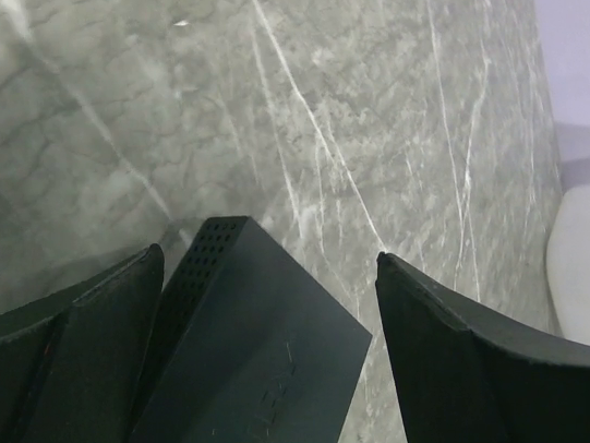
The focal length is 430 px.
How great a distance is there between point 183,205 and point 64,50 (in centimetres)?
6.5

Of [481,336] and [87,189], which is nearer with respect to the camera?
[481,336]

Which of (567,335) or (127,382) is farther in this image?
(567,335)

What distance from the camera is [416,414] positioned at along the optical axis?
108 millimetres

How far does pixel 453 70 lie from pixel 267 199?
25.1 cm

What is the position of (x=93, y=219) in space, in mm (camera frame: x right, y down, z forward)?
(-66, -1, 138)

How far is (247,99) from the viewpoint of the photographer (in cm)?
18.8

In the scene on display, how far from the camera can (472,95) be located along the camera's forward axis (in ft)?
1.294

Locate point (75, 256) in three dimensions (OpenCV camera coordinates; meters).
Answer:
(-0.070, 0.011, 0.134)

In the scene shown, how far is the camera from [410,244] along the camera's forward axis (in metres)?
0.296

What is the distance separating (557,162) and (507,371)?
2.289ft

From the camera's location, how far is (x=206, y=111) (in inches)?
6.77

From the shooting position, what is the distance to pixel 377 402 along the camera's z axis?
0.850ft

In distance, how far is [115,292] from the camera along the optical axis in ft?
0.355

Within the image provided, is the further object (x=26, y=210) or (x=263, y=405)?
(x=263, y=405)

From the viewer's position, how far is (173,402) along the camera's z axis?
12.9 cm

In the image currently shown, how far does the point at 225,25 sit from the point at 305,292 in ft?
0.390
